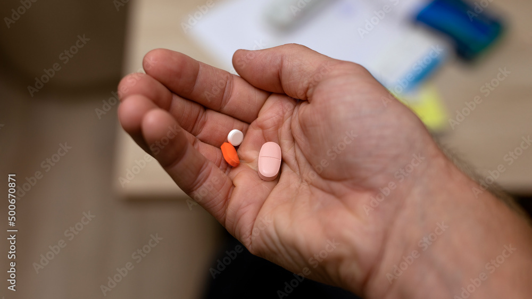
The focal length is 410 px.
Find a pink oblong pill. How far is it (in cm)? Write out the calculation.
Pixel: (269, 161)
Endpoints: (267, 180), (271, 141)
Size in pixels = sqrt((271 - 267)^2 + (180 - 141)^2) = 39 px
Physical size: about 1.9 cm
Distance = focal length * physical size / size in pixels = 410 * 1.9 / 39 = 20.0 cm
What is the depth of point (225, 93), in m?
0.213
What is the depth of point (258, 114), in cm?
22.1
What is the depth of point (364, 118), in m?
0.182
